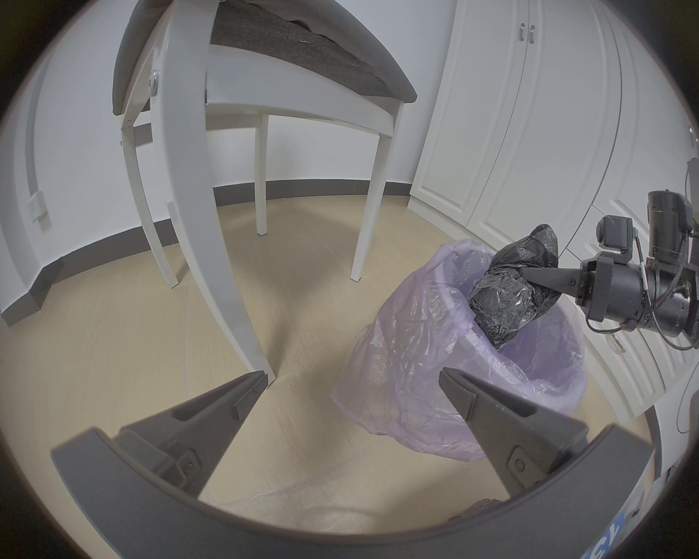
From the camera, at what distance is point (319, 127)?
727 mm

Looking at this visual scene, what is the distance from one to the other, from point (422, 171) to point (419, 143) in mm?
352

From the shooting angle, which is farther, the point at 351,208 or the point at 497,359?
the point at 351,208

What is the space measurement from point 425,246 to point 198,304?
30.88 inches

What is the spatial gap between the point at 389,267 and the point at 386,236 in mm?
207

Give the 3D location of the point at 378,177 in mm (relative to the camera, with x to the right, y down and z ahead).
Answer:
(59, -200, 337)

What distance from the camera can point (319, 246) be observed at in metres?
0.61

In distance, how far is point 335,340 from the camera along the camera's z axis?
36.9 centimetres

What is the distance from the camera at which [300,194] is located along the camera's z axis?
0.91 m

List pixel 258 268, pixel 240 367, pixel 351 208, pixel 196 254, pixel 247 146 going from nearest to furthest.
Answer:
1. pixel 196 254
2. pixel 240 367
3. pixel 258 268
4. pixel 247 146
5. pixel 351 208

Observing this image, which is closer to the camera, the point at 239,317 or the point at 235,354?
the point at 239,317

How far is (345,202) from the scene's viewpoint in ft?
3.12

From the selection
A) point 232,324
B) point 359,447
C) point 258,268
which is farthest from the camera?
point 258,268

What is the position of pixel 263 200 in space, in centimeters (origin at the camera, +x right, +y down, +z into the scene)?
(-26.8, -25.3, 54.0)

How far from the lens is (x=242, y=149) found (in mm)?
643

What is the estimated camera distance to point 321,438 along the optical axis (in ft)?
0.76

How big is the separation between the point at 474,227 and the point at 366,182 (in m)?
0.66

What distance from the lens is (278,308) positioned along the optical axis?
15.86 inches

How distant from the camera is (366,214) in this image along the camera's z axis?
38.6cm

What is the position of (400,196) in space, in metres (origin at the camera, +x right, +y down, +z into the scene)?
(0.371, -0.586, 1.228)

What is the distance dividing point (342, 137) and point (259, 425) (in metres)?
1.11

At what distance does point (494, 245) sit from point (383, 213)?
0.54 metres

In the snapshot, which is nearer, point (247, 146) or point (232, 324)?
point (232, 324)
